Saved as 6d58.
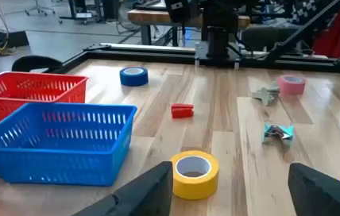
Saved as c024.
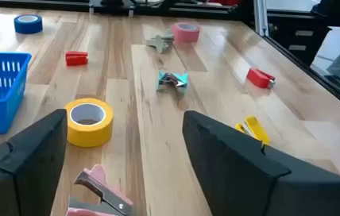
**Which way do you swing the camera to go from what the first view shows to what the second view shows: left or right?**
right

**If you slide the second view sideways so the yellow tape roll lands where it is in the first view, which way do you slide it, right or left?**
right

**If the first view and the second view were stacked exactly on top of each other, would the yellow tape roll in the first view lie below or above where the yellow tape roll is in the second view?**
below

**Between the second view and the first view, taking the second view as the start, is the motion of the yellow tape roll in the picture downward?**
yes

